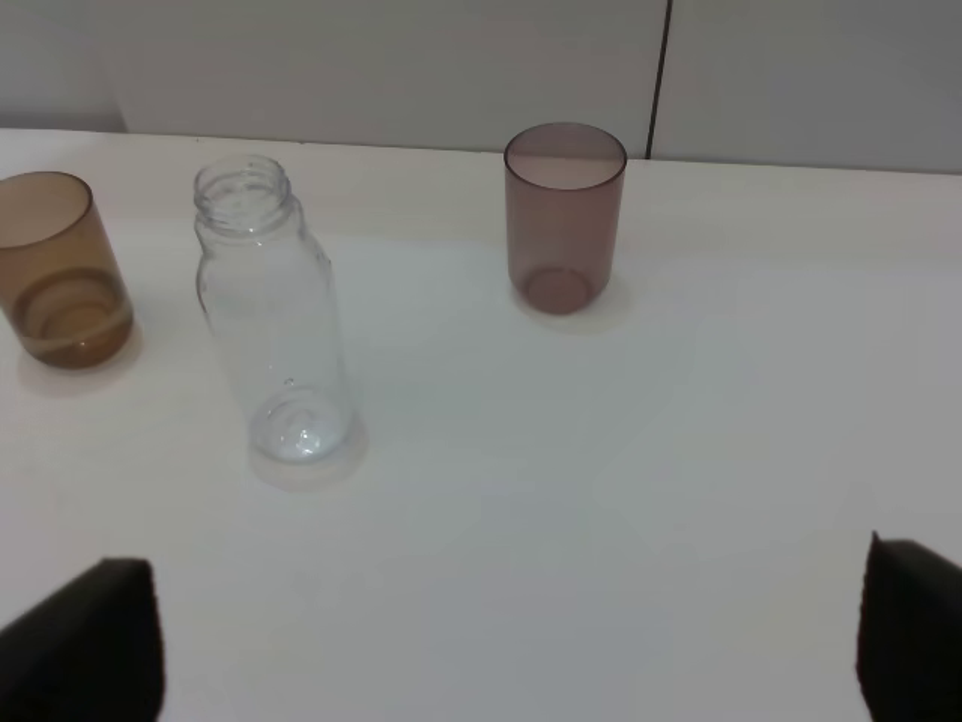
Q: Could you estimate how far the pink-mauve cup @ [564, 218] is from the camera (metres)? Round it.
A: 0.50 metres
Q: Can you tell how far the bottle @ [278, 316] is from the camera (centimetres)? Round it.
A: 41 centimetres
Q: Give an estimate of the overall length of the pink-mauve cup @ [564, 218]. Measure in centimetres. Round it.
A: 11 centimetres
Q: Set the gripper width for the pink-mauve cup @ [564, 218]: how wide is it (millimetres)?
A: 63 millimetres
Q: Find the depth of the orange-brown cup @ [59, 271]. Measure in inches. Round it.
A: 19 inches
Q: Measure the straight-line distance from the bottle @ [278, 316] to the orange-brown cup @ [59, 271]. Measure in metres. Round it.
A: 0.15 metres
